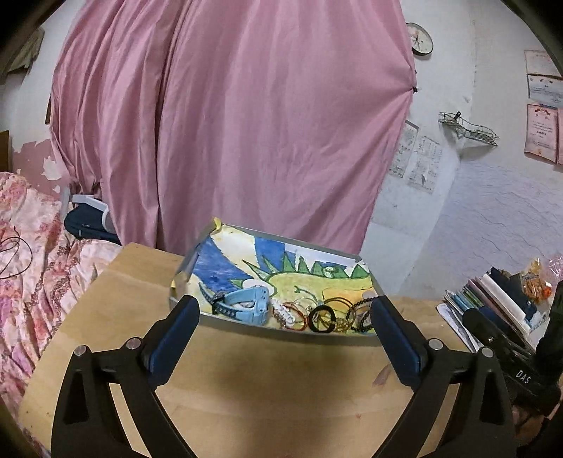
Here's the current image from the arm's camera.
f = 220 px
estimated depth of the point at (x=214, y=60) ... 58.9 cm.
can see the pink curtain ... Yes.
